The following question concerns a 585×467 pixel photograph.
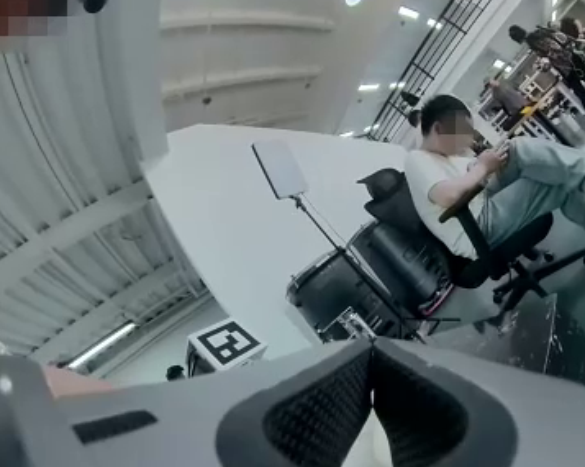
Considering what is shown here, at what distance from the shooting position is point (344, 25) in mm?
5267

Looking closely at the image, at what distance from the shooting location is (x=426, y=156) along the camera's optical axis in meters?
0.962

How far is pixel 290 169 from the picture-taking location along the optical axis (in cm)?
170.3

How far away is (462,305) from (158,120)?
2665 mm

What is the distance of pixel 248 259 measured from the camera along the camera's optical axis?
181.8 centimetres

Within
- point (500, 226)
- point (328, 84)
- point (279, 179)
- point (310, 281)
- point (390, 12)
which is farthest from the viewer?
point (328, 84)

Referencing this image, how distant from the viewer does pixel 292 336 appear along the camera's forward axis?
1.499 meters

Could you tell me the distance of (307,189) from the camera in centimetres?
173.0

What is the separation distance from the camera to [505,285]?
104.1 centimetres

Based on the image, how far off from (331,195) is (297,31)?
17.319 ft

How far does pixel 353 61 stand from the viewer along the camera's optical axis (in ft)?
19.168

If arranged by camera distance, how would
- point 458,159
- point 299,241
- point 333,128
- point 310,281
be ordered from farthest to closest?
point 333,128 → point 299,241 → point 310,281 → point 458,159

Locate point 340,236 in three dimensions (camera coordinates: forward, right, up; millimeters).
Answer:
(2481, 470, -35)

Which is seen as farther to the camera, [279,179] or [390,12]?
[390,12]

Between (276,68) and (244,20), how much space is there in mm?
1668

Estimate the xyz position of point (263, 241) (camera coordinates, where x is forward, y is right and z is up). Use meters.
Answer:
(1.977, -0.229, -0.063)

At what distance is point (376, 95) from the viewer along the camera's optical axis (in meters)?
6.421

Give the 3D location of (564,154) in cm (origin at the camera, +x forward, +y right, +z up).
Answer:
(50.4, 93.2, 28.2)

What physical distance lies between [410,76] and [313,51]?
2.836 metres

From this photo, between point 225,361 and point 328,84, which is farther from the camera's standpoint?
point 328,84

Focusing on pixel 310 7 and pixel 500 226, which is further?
pixel 310 7

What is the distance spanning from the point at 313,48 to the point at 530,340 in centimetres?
783.0

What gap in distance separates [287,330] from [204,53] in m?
5.755
